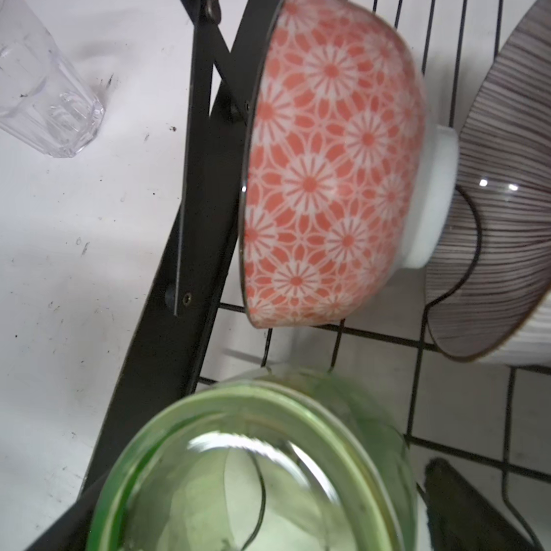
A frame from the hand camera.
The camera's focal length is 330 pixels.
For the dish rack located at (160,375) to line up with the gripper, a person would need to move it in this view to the right.
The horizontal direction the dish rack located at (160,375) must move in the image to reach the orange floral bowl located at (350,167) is right.
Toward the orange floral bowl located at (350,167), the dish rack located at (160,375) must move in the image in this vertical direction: up.
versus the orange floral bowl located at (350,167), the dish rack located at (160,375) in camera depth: farther
